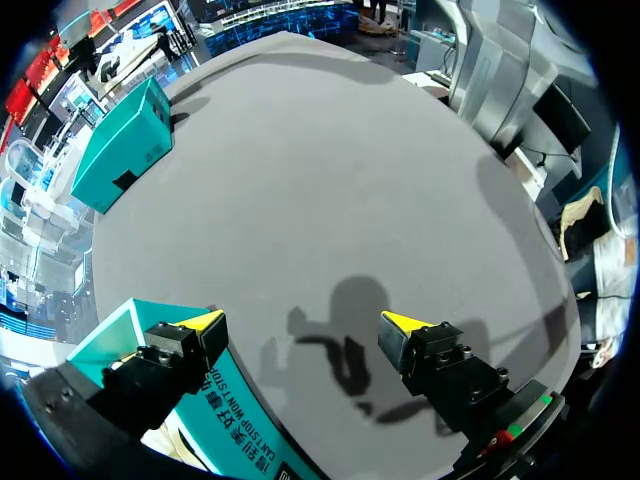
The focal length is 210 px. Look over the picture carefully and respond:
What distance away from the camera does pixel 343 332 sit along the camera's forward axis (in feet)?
0.786

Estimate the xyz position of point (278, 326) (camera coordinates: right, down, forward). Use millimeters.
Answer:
(-44, 110, 250)

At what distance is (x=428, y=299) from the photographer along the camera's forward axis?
23.9 cm

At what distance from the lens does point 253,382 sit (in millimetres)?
227

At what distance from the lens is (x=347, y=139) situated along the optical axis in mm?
336

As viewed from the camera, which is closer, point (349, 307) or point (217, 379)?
point (217, 379)

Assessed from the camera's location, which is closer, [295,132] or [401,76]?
[295,132]

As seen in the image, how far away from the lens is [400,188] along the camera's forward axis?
294mm

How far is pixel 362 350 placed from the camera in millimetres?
229

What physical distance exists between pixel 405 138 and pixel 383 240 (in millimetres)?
205

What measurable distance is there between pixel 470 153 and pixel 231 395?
542 millimetres

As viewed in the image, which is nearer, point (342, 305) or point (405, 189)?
point (342, 305)

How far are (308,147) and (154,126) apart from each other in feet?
1.195

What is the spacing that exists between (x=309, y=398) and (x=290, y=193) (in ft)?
0.948

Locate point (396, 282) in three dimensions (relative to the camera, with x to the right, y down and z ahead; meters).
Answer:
(0.106, 0.055, 0.252)

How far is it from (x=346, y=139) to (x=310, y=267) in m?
0.228

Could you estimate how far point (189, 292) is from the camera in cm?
27.7

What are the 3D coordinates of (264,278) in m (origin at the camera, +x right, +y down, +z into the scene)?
(-0.065, 0.052, 0.273)

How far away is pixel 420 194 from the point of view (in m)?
0.287

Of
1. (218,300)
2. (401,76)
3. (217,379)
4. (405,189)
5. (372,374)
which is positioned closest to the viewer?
(217,379)

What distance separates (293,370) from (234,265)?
16.4 centimetres

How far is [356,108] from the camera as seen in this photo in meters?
0.363

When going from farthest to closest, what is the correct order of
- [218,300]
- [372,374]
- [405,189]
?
1. [405,189]
2. [218,300]
3. [372,374]
